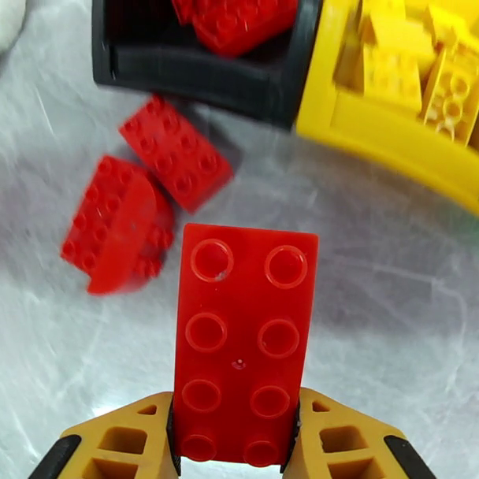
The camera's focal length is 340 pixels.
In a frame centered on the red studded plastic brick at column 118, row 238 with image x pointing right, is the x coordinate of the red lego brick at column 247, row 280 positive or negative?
Positive.
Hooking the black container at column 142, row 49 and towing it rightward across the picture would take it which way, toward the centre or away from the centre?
Toward the centre.
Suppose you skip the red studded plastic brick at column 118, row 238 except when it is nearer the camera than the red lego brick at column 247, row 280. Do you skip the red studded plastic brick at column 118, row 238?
Yes.
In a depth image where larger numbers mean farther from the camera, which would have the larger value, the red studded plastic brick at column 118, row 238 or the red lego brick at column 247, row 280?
The red studded plastic brick.
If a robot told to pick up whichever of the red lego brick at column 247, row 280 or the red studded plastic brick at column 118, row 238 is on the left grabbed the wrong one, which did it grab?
The red lego brick.
